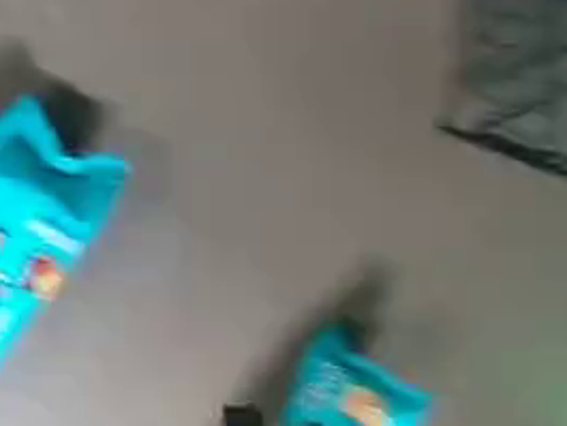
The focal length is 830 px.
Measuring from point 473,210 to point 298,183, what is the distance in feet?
0.335

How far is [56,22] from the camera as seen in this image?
28.2cm

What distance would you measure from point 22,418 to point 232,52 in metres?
0.172

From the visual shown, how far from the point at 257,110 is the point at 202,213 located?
4.8 cm

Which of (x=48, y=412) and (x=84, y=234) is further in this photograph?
(x=48, y=412)

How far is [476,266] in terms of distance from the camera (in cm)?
43.5

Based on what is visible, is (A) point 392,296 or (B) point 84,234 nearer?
(B) point 84,234

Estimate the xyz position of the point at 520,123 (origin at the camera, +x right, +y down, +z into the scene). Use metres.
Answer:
(0.109, -0.043, 0.413)

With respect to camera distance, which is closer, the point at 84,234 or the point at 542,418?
the point at 84,234

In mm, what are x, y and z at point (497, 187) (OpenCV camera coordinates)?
(100, -13, 422)

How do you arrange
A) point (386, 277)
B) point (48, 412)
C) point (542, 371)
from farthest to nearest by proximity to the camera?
point (542, 371) > point (386, 277) > point (48, 412)

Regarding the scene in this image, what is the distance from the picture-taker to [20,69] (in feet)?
0.923

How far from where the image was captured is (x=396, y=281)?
0.412 metres

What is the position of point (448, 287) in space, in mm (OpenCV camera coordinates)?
(78, 36, 432)

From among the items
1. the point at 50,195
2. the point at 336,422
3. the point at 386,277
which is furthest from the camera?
the point at 386,277

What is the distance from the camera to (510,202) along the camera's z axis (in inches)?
16.95

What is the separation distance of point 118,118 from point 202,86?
36 mm

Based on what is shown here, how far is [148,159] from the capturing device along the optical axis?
12.64 inches

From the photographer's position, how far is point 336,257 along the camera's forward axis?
15.25 inches

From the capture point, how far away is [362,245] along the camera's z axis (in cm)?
39.3

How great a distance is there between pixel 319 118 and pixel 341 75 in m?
0.020

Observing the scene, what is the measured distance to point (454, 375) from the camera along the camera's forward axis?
1.503 ft

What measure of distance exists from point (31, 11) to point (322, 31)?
12.0 centimetres
